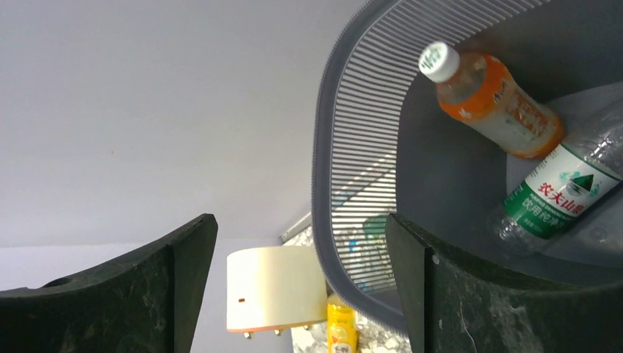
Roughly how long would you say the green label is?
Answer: Around 8.8 centimetres
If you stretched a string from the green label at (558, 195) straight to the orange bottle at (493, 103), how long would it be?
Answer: Around 12.5 centimetres
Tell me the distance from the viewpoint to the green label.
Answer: Around 32.5 centimetres
